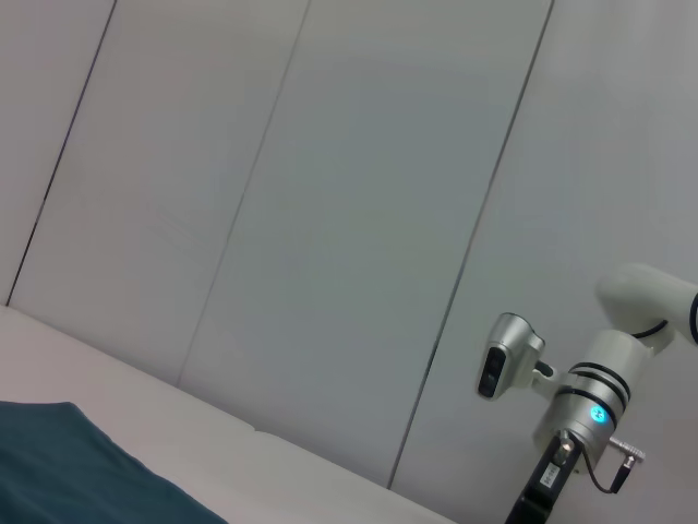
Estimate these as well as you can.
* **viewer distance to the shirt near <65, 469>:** 22.4 inches
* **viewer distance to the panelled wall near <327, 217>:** 39.8 inches
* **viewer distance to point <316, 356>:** 38.5 inches
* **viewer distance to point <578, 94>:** 35.6 inches
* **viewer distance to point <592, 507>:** 32.0 inches
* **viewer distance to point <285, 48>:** 42.9 inches
